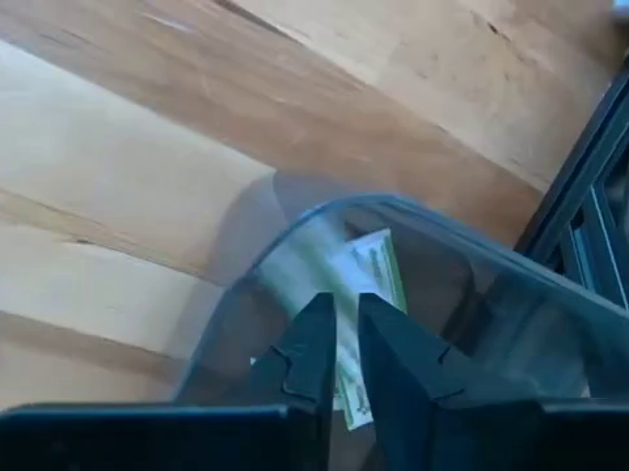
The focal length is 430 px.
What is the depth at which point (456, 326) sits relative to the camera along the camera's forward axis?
0.212 m

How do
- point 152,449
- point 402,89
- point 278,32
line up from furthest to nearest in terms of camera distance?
point 402,89 → point 278,32 → point 152,449

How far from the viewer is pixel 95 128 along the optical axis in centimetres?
15.3

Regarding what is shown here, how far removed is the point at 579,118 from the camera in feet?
0.699

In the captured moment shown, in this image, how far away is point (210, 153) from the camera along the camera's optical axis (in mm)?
167

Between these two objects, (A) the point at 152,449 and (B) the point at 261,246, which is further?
(B) the point at 261,246

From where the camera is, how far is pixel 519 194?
0.217 meters

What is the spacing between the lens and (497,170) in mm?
208

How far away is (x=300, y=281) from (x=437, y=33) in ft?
0.390

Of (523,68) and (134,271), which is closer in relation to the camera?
(134,271)

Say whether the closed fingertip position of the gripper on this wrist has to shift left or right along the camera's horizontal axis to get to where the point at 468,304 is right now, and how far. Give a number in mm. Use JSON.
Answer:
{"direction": "right", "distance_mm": 66}

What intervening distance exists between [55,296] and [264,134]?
0.106 meters

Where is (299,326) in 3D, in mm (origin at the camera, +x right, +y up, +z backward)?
(-3, -18, -83)

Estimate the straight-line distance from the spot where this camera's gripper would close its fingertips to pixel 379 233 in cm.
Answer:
7.9

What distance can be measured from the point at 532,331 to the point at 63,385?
0.689ft

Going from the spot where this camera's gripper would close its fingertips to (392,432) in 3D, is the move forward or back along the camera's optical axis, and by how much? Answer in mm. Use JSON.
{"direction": "back", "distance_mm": 31}

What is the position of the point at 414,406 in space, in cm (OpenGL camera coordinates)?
(1.5, -2.6, -6.6)

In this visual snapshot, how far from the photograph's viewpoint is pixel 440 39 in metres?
0.179

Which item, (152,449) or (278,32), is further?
(278,32)

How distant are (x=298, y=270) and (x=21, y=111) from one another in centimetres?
11.5

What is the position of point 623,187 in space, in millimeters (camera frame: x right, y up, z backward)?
(129, 20, -178)

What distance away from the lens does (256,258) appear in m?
0.182

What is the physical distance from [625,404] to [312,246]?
145mm

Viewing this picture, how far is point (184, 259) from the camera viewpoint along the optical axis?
178 mm

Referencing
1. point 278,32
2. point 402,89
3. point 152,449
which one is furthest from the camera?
point 402,89

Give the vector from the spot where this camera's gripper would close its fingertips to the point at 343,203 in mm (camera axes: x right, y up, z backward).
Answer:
(3, 31, -64)

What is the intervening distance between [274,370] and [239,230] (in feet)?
0.392
